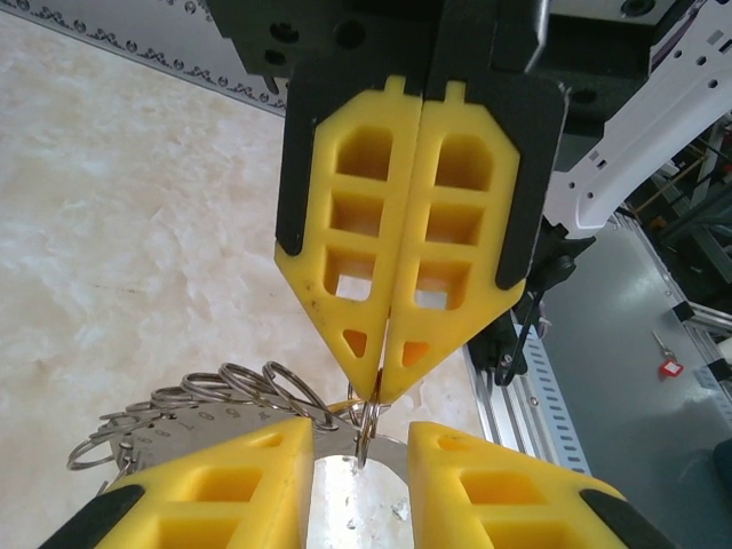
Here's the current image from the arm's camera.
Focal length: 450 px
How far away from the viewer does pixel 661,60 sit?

13.3 in

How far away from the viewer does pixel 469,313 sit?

3.5 in

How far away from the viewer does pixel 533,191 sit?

3.3 in

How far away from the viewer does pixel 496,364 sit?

18.6 in

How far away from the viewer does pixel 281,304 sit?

15.9 in

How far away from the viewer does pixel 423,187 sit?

3.4 in

